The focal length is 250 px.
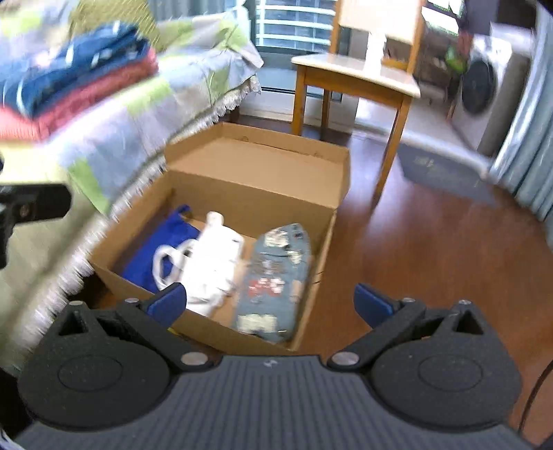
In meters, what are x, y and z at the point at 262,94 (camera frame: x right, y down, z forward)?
(-0.032, -0.644, 1.197)

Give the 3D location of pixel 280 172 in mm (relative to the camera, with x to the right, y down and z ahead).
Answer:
(23, -93, 485)

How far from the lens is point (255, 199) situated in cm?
42.8

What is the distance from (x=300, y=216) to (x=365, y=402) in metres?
0.38

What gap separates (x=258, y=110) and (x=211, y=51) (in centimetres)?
43.9

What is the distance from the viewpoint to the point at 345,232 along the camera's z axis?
0.72 meters

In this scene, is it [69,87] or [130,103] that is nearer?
[69,87]

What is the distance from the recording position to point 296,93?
73.9 cm

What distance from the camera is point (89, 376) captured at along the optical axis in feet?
0.13

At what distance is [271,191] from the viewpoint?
411mm

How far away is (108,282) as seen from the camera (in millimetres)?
338

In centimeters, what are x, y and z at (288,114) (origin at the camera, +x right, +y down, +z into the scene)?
(9.9, -52.6, 119.6)

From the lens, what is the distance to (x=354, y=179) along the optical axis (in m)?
0.89

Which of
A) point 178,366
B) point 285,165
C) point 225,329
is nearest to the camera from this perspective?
point 178,366

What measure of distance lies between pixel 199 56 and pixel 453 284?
1.12m

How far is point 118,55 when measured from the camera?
429 millimetres

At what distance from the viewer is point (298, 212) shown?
16.23 inches

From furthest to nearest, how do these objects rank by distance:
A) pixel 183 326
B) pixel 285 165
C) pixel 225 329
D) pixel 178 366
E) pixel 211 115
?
pixel 211 115
pixel 285 165
pixel 183 326
pixel 225 329
pixel 178 366

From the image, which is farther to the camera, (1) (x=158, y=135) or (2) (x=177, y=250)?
(1) (x=158, y=135)

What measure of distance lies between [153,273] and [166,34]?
114.4cm

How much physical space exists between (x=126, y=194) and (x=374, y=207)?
0.73 meters

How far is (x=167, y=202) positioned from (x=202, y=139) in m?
0.17

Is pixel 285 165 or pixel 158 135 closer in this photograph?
pixel 285 165
